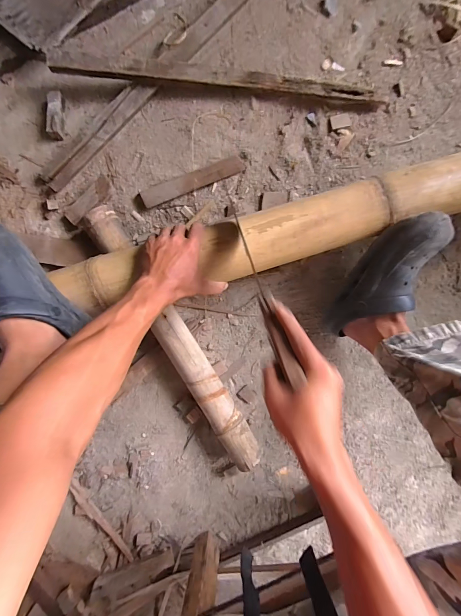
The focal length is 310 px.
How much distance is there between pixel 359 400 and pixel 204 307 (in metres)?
0.379

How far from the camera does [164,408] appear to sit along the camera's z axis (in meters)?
0.653

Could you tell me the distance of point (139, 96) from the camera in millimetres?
593

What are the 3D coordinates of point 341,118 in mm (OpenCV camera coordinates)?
(225, -385, 636)

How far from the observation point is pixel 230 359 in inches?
25.67

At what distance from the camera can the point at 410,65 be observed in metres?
0.639

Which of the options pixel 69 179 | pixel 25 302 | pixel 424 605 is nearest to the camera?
pixel 424 605

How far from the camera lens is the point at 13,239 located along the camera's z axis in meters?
0.433

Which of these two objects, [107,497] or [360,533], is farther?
[107,497]

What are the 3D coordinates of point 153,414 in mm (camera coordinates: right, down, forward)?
(-159, 222, 651)

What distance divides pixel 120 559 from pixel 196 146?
0.849 meters

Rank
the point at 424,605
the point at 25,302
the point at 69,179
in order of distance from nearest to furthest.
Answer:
the point at 424,605
the point at 25,302
the point at 69,179

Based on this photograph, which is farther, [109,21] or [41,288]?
[109,21]

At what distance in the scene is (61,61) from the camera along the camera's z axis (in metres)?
0.553

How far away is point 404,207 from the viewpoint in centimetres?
48.7

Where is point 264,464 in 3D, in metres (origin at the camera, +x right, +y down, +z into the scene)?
(0.071, 0.330, 0.663)

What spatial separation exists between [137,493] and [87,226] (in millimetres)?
543

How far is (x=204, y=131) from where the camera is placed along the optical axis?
611mm

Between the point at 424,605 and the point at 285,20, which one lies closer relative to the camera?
the point at 424,605

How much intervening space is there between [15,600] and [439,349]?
0.536 metres

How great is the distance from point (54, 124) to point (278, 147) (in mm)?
432

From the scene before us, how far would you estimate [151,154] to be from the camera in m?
0.612

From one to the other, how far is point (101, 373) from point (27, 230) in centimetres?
47.3
